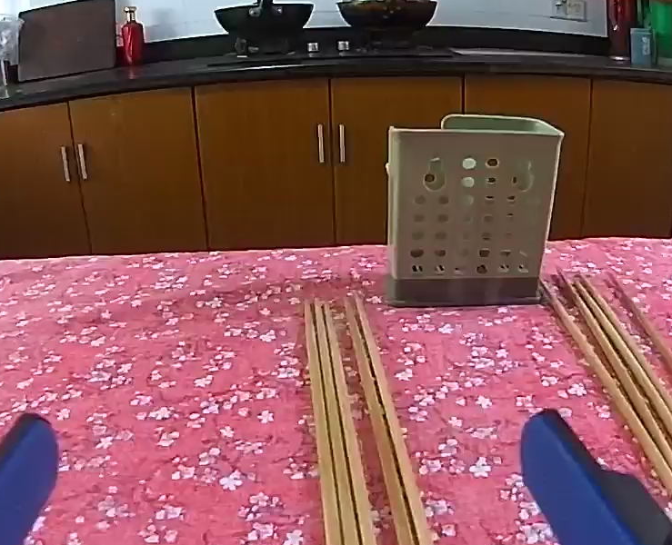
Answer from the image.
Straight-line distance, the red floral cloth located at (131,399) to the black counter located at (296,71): 129.4cm.
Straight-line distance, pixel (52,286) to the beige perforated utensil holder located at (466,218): 38.2cm.
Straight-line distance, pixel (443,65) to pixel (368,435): 136.9cm.
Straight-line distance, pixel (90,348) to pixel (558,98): 152.5cm.
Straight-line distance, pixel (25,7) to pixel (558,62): 198.7cm.
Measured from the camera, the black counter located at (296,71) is 145.9cm away.
